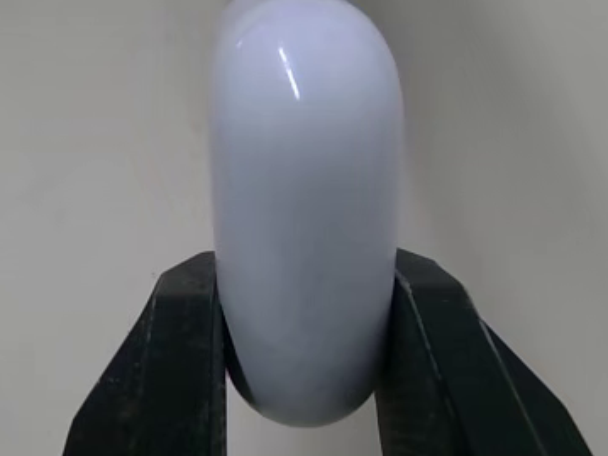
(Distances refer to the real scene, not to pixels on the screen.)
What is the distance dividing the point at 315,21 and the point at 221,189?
0.020m

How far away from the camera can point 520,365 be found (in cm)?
7.0

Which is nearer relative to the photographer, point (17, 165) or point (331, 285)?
point (331, 285)

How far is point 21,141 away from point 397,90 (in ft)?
0.521

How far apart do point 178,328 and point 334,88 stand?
1.21 inches

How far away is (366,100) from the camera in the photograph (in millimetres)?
67

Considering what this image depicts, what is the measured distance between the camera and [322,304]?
6.9 centimetres

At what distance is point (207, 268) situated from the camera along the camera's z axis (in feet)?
0.277

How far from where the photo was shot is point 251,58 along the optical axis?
0.066 metres

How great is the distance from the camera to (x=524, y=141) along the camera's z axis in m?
0.206

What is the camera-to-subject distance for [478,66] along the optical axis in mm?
214

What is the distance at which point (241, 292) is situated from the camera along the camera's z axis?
0.071 m

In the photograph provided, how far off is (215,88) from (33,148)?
14.6 cm

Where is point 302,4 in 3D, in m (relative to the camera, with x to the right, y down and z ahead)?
(0.000, -0.023, 0.068)

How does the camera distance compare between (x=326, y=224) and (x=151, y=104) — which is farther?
(x=151, y=104)

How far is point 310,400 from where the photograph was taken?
0.077 m

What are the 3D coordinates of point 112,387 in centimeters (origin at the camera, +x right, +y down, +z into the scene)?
(-2.0, 1.6, 6.6)

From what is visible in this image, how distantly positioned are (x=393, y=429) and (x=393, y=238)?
2.5cm

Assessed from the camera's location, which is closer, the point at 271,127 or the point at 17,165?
the point at 271,127

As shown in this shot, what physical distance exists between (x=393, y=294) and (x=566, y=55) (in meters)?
0.167

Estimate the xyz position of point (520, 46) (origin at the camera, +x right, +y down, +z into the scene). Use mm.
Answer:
(69, -58, 217)
